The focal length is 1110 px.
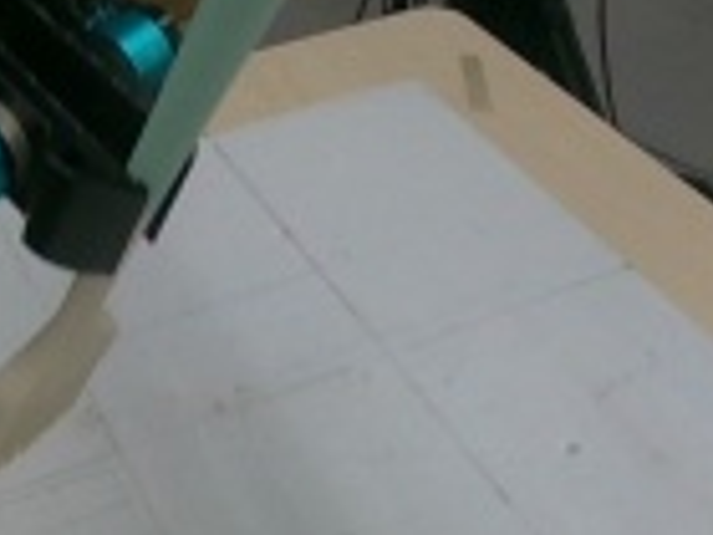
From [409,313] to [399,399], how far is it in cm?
5.4

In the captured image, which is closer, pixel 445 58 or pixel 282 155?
pixel 282 155

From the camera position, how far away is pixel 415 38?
74.1 cm

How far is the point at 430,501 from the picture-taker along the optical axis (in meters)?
0.431

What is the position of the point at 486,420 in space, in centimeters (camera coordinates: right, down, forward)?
(5.1, 6.3, 46.5)

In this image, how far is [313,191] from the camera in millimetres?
582

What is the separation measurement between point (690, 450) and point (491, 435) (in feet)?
0.251

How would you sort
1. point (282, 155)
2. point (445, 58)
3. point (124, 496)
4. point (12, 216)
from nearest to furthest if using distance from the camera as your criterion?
point (124, 496) → point (12, 216) → point (282, 155) → point (445, 58)

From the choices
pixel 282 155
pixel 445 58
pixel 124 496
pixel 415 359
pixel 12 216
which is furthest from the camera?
pixel 445 58

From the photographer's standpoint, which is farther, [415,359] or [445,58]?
[445,58]

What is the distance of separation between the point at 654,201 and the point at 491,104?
0.119 metres

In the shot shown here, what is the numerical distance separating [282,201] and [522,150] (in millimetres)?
145

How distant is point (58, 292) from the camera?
51.2 cm

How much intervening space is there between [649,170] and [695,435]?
0.208 m

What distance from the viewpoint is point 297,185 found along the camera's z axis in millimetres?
586

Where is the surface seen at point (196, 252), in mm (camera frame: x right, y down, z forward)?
(-80, -7, 541)

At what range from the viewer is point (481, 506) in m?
0.431

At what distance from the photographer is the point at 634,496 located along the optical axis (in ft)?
1.446

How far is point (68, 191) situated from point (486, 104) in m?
0.557

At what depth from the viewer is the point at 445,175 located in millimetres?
596

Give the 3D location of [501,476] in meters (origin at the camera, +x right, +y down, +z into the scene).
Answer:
(0.055, 0.082, 0.444)

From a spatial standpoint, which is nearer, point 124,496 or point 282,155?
point 124,496

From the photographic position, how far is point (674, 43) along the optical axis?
2.045 m
